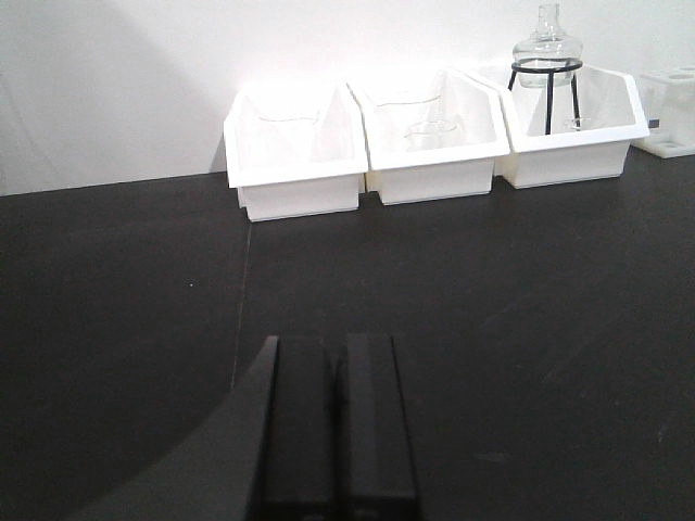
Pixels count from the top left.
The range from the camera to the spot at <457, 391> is 34.9 centimetres.
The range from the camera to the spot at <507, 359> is 37.3 centimetres.
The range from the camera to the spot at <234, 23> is 71.5 centimetres.
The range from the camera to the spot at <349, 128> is 62.7 centimetres.
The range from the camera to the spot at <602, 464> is 29.1 centimetres.
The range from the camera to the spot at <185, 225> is 63.6 centimetres.
